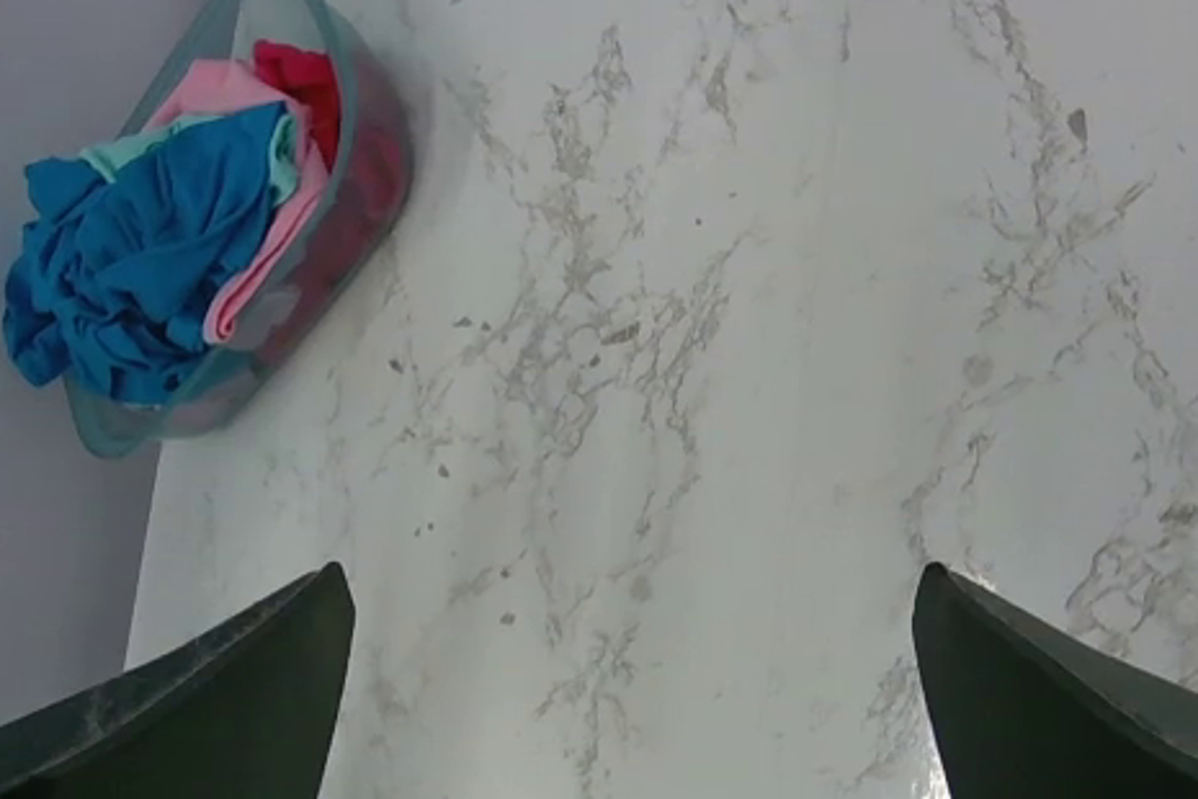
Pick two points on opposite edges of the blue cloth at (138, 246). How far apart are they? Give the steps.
Physical size: about 18.6 cm
Endpoints: (111, 397), (157, 146)
Size in the image = sqrt((157 - 111)^2 + (397 - 146)^2) = 255 px
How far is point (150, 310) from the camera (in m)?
0.65
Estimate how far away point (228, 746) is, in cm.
10.5
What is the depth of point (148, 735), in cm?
8.9
